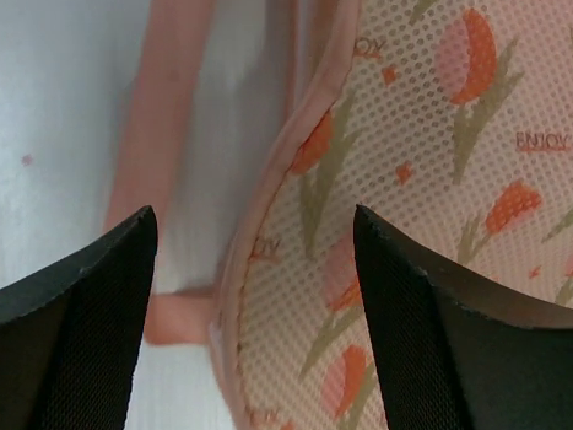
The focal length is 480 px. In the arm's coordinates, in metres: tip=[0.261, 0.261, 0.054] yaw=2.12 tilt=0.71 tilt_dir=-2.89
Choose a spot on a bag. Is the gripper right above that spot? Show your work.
Bag: at (473, 1)
Where the gripper would land: (250, 214)
Error right in the image ~ 0.076 m
Error up in the image ~ 0.066 m
Image right, in the arm's axes = (cos(yaw), sin(yaw)) = (cos(2.12), sin(2.12)) = (-0.522, 0.853)
Image up, in the arm's axes = (-sin(yaw), cos(yaw)) = (-0.853, -0.522)
Move = error right * image right + error up * image up = 0.076 * (-0.522, 0.853) + 0.066 * (-0.853, -0.522) = (-0.096, 0.030) m
Goal = tip + move = (0.261, 0.261) + (-0.096, 0.030) = (0.165, 0.291) m
Length of the move = sqrt((-0.096)**2 + 0.030**2) = 0.101 m
Lined up (within 0.02 m)? 0.101 >= 0.02, so no
